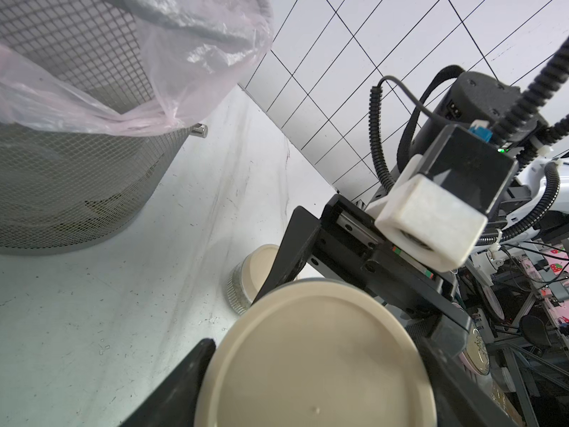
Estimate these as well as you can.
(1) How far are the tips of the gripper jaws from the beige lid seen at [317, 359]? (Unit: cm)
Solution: 1
